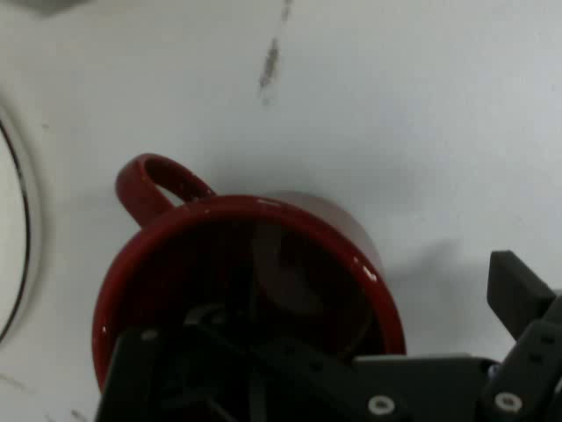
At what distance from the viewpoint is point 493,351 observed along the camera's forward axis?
9.12 inches

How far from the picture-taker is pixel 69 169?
25.6cm

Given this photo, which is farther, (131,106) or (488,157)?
(131,106)

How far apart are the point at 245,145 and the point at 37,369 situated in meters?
0.159

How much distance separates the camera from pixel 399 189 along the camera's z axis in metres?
0.229

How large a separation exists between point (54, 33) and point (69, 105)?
0.111 feet

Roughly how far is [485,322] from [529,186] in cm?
6.0

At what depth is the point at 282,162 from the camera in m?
0.236

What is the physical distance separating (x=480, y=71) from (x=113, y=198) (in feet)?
0.566

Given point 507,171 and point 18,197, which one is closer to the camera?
point 507,171

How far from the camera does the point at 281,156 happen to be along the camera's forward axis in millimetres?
236

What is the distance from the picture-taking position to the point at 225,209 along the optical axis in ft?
0.493

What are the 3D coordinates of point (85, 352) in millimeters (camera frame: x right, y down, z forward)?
(-98, 71, 269)

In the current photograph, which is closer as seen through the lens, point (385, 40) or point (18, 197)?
point (385, 40)

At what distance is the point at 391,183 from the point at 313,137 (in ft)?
0.128

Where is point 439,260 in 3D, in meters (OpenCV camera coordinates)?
(0.068, 0.022, 0.230)

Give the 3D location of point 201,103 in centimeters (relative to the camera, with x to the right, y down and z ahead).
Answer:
(-3.6, -4.8, 24.0)

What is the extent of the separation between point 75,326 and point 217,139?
0.119m

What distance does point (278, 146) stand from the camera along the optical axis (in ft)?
0.772

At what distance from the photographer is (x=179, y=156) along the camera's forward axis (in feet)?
0.801

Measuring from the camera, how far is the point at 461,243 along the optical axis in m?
0.227
